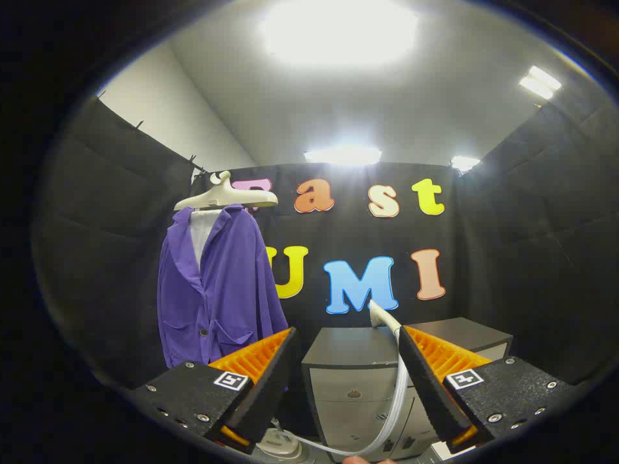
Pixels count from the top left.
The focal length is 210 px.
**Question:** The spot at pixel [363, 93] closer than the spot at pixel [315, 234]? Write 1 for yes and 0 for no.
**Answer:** 0

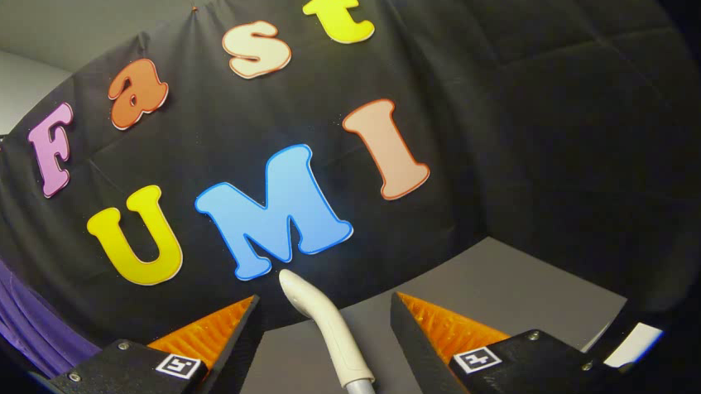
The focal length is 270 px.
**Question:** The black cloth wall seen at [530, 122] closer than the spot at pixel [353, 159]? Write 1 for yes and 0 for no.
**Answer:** 1

